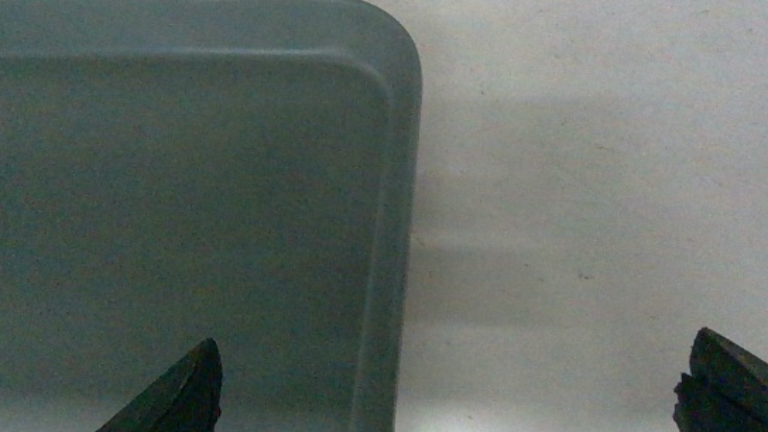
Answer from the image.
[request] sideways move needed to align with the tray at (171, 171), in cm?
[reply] left: 7.1 centimeters
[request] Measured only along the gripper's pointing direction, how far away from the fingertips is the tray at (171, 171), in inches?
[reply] about 2.5 inches
